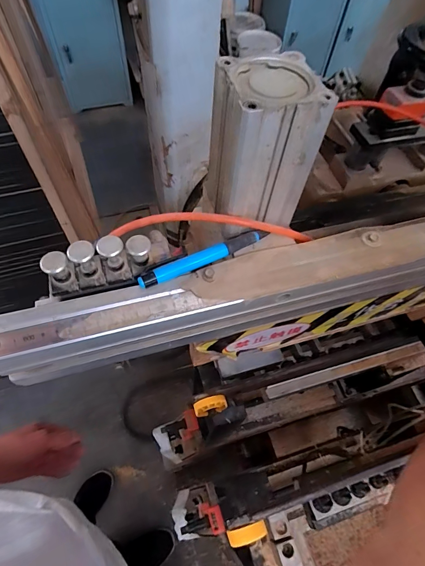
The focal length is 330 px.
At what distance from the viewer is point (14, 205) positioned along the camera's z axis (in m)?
0.576

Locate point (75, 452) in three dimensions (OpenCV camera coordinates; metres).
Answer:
(-0.244, 0.301, 0.582)

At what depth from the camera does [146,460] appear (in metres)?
1.322

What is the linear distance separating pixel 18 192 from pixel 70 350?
0.418 meters

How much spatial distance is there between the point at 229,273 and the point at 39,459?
1.689 ft

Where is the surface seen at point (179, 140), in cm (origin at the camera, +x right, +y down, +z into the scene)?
(-7.9, -34.4, 79.1)

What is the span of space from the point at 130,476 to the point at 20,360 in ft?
4.166

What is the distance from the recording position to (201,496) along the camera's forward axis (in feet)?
3.324

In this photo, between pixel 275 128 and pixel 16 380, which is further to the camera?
pixel 16 380

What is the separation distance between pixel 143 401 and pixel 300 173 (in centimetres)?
138.2

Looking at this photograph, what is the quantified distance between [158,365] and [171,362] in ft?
0.184

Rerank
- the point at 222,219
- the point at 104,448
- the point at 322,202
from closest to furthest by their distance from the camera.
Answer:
the point at 222,219 < the point at 322,202 < the point at 104,448

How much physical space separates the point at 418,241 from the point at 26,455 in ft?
1.964

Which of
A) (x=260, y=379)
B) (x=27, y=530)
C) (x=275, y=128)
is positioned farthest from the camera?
(x=260, y=379)

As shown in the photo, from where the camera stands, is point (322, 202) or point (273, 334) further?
point (322, 202)

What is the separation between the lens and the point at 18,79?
445 millimetres

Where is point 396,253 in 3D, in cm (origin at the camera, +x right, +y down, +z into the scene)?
(16.8, -2.7, 29.9)

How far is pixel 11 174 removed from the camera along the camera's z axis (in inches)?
20.58

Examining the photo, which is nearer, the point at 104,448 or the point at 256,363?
the point at 256,363

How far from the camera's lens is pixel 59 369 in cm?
29.1

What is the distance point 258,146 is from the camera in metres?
0.218

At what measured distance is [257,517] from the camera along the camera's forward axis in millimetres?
399

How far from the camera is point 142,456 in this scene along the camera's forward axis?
1329mm
